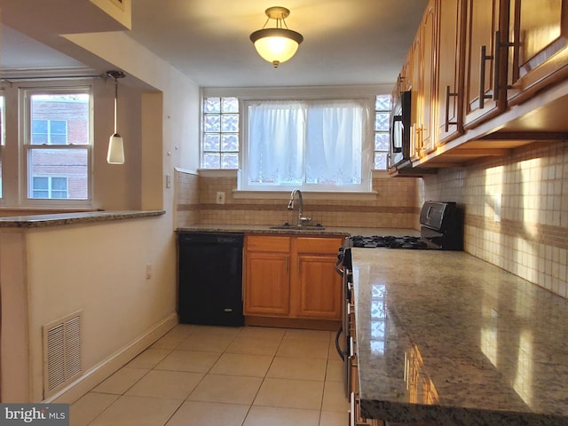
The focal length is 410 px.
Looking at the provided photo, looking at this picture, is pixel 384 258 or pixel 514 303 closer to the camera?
pixel 514 303

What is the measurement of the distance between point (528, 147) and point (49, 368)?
244cm

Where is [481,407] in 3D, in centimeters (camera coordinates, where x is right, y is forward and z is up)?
(29, 60, -29)

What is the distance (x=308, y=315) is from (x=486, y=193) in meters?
1.98

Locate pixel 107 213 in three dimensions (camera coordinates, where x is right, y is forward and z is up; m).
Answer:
(-1.15, 2.67, 0.00)

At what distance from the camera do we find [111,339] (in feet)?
8.70

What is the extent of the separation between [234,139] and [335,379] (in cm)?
254

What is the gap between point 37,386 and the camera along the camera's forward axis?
2006 mm

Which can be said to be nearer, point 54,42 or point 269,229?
point 54,42

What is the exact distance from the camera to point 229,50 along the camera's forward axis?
3035 millimetres

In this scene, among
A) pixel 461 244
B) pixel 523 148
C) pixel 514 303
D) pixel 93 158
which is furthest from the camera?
pixel 93 158

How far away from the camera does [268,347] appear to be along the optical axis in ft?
10.4

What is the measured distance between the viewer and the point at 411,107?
2361 millimetres

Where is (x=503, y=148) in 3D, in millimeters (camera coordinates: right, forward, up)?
(894, 1656, 262)

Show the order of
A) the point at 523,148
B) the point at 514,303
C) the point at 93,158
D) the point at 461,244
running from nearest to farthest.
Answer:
the point at 514,303
the point at 523,148
the point at 461,244
the point at 93,158

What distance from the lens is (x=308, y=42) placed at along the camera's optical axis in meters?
2.85

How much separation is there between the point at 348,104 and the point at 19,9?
2.88 m

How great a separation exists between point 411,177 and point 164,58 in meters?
2.27

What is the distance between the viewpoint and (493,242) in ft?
6.23

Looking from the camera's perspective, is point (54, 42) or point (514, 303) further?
point (54, 42)

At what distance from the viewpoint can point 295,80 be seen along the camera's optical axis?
380cm

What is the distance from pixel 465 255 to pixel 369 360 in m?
1.68

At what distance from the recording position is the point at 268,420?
2125 mm
